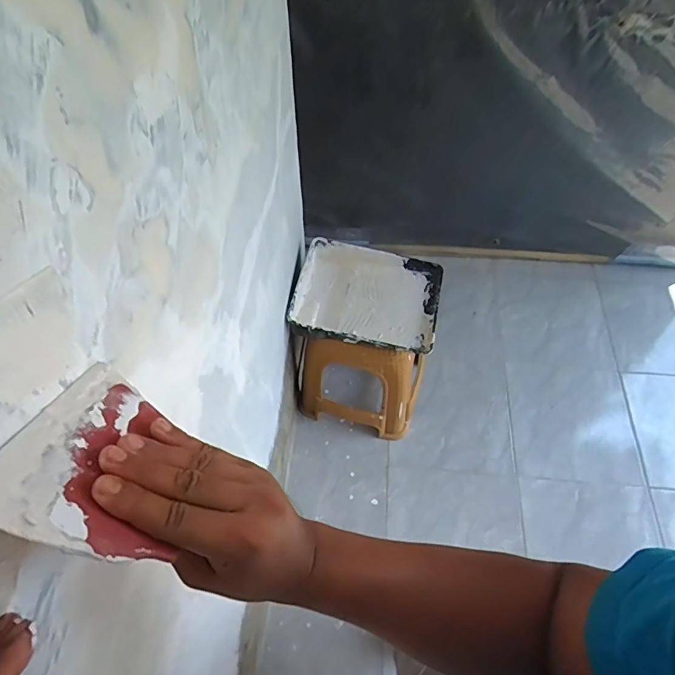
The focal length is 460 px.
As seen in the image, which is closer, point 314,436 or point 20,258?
point 20,258

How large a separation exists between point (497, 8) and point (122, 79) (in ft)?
2.821

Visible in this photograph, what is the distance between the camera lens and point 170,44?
0.383 m

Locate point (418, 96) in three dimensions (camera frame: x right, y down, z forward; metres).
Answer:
(0.197, -0.586, 1.132)

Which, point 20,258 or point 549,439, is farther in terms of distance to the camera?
point 549,439

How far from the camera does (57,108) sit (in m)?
0.254

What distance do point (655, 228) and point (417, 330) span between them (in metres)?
1.006

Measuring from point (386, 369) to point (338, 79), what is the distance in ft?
2.452

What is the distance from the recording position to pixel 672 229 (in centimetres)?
153.3

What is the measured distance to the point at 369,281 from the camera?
3.885 feet

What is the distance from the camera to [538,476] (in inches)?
54.53

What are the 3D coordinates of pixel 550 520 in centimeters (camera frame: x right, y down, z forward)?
(61.6, 52.8, 134.1)

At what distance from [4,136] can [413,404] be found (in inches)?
51.73

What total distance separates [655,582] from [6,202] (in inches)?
16.77

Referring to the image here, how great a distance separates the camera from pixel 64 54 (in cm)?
25.6

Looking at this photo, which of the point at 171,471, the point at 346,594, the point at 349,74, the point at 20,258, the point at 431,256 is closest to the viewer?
the point at 20,258

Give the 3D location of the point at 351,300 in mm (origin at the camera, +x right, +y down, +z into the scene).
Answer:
(34, -93, 1154)

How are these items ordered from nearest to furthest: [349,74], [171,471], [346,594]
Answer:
[171,471]
[346,594]
[349,74]

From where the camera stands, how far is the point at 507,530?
1340mm

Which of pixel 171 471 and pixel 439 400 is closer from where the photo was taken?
pixel 171 471

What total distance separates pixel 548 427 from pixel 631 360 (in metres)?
0.395

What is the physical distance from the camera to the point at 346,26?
105.5 cm

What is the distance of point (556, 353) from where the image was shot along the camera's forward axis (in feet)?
5.247
